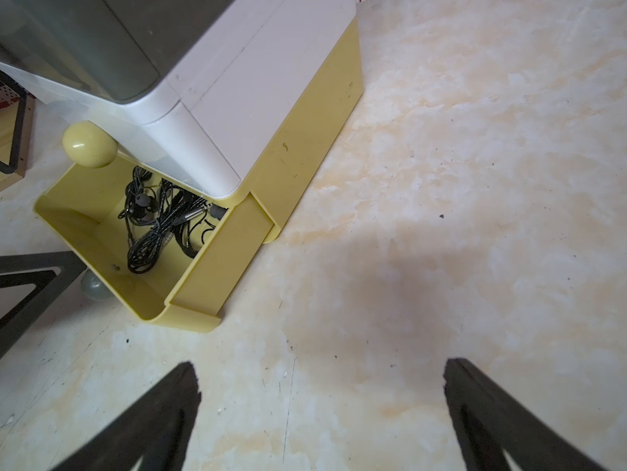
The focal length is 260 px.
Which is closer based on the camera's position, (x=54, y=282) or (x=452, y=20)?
(x=54, y=282)

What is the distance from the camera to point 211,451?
0.616 ft

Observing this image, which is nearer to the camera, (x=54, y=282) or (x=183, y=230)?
(x=54, y=282)

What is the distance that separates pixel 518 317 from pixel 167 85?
237mm

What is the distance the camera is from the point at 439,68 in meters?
0.275

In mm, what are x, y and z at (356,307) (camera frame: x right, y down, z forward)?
(33, 51, 201)

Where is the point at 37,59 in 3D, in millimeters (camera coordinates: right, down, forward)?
(-132, -78, 127)

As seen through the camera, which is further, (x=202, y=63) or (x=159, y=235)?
(x=159, y=235)

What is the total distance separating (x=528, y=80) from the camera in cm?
24.2

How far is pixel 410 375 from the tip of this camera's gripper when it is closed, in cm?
10.7

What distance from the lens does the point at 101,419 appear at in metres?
0.218

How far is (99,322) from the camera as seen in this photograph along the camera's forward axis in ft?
0.838

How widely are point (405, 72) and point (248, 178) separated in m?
0.222

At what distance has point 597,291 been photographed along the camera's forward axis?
0.547 ft

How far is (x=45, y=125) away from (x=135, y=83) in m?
0.509

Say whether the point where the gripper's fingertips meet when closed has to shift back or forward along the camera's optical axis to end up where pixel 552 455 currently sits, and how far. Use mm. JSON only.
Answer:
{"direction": "back", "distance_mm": 37}

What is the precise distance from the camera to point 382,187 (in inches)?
9.28

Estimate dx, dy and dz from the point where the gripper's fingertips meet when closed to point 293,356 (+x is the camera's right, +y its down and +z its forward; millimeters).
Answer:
(-18, 35, 103)

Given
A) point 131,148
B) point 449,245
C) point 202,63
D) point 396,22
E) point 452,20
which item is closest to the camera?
point 202,63

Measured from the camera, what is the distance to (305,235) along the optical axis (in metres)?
0.236

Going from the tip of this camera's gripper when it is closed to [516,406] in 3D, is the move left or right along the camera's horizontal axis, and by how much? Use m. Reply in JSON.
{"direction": "right", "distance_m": 0.054}

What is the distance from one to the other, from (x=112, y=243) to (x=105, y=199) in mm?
49

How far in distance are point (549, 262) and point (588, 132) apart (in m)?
0.117

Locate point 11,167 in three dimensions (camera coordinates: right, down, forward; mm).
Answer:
(-424, -89, 379)

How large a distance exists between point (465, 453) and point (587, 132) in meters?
0.261

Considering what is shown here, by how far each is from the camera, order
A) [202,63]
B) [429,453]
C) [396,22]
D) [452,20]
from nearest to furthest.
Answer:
[202,63] → [429,453] → [452,20] → [396,22]

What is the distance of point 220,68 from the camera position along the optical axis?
13.5cm
